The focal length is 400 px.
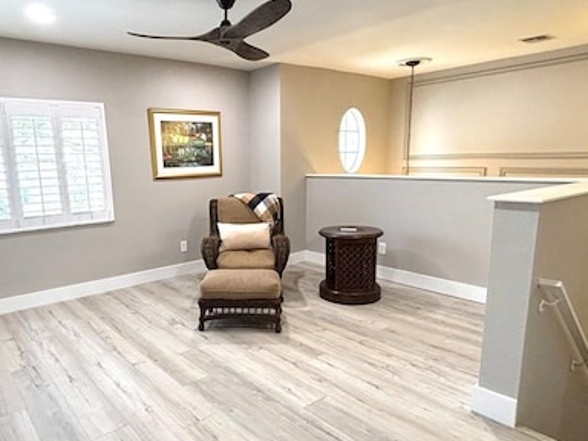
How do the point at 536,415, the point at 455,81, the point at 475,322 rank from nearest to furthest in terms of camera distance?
1. the point at 536,415
2. the point at 475,322
3. the point at 455,81

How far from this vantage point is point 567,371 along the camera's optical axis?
275 cm

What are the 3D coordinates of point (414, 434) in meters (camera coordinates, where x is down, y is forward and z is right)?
(1.09, 2.07, 0.59)

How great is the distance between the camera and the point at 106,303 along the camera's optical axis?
368 centimetres

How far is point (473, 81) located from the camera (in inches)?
219

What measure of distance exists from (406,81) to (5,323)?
5.84m

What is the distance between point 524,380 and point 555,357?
47 cm

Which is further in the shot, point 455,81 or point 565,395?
point 455,81

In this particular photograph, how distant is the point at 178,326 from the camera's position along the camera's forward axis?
10.6ft

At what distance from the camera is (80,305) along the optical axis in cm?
361

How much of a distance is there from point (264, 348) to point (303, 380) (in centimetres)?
50

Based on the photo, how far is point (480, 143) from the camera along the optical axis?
18.3ft

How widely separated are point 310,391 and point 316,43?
10.6 feet

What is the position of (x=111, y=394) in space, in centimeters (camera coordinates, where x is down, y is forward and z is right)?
(106, 224, -112)

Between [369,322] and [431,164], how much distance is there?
3358 millimetres

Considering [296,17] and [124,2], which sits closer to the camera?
[124,2]

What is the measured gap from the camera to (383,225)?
4674 millimetres

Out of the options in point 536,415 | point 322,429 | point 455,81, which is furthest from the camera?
point 455,81

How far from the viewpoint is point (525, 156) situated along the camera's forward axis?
5238 mm

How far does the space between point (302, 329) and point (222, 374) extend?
3.01 ft

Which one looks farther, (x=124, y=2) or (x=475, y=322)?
(x=475, y=322)

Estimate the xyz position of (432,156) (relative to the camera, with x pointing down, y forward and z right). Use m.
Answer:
(-0.87, 6.06, 1.89)

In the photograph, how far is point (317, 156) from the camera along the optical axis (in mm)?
5412
